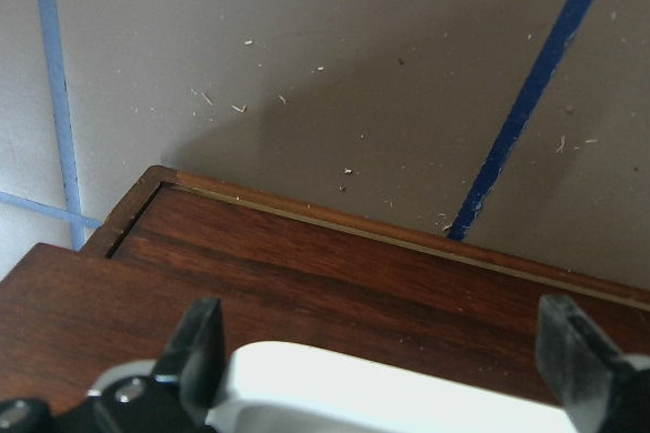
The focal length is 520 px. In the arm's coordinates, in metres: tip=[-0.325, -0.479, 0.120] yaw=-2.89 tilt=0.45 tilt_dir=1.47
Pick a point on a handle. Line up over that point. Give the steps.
Handle: pixel (391, 399)
Spot straight below the gripper: (412, 109)
Offset right in the image ~ 0.006 m, after correcting for the viewing angle (in raw pixels, the point is left of the landing spot)
Offset up in the image ~ -0.015 m
Image right, in the arm's axes = (cos(yaw), sin(yaw)) = (cos(-2.89), sin(-2.89)) = (-0.969, -0.249)
Image up, in the arm's axes = (-sin(yaw), cos(yaw)) = (0.249, -0.969)
Move = offset right * image right + offset up * image up = 0.006 * (-0.969, -0.249) + (-0.015) * (0.249, -0.969) = (-0.010, 0.013) m
Target = tip + move = (-0.325, -0.479) + (-0.010, 0.013) = (-0.335, -0.466) m
Length of the move = sqrt((-0.010)**2 + 0.013**2) = 0.016 m
Lined up before the move (within 0.02 m)? 0.016 < 0.02, so yes
